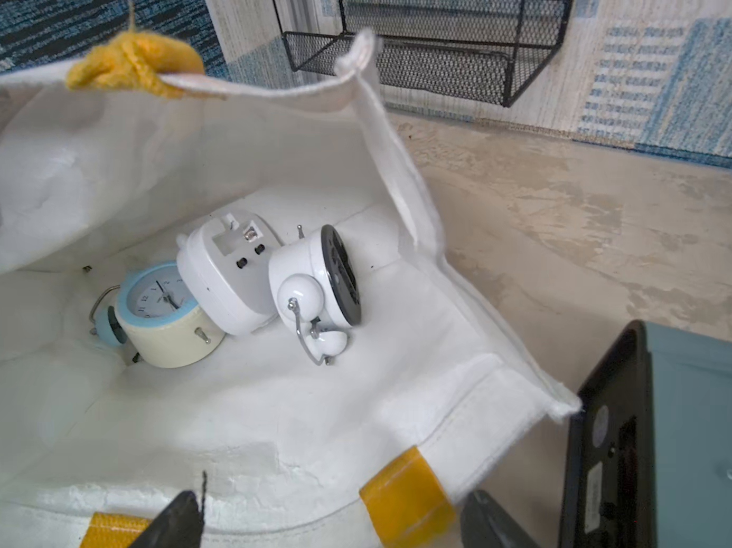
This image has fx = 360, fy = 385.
The axial distance from the jaws to the teal box near <721, 464> is 31 millimetres.
Centering the tool tip on the teal box near <721, 464> calls for a sideways translation of 140 millimetres right.
